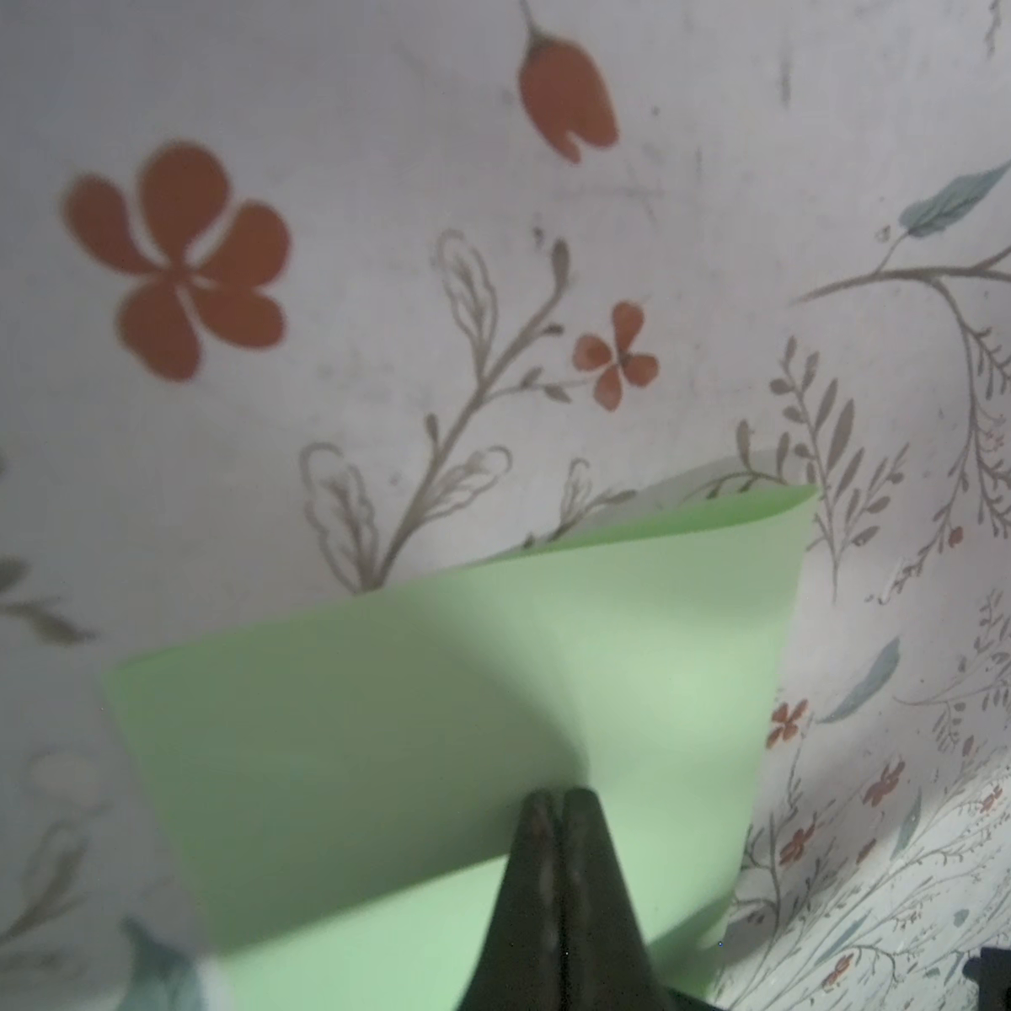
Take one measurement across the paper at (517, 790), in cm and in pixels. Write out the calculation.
Actual span ≈ 10.0 cm
Edge pixels: (186, 881), (764, 724)
Apparent span = √((764 - 186)² + (881 - 724)²) = 599 px
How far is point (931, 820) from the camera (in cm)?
20.0
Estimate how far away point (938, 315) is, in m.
0.100
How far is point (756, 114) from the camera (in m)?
0.069
